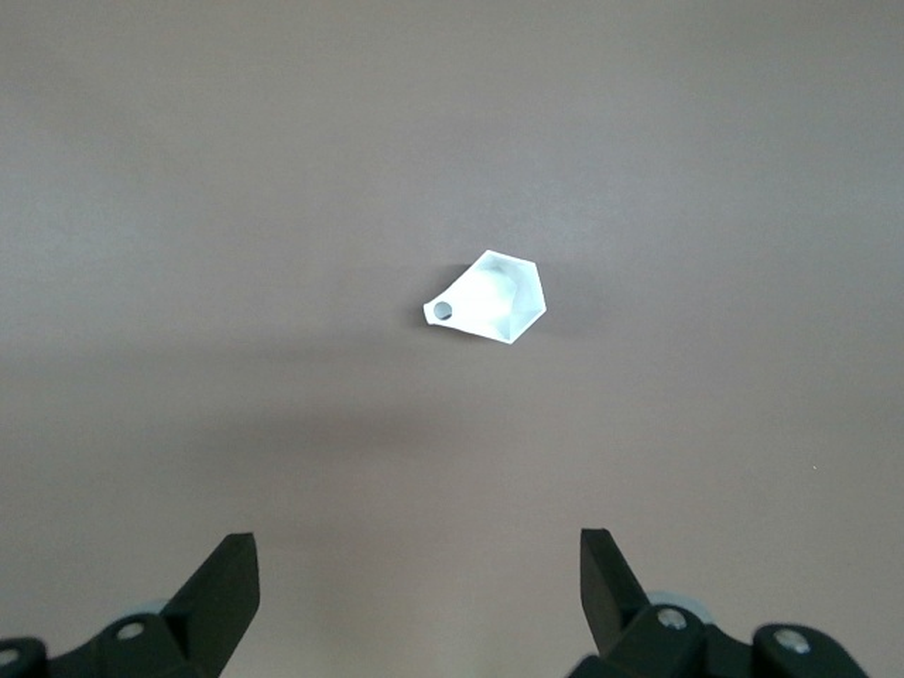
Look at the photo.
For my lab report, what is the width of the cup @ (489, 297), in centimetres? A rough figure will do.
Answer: 10 cm
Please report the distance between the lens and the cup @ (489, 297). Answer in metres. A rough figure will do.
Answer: 0.55 m
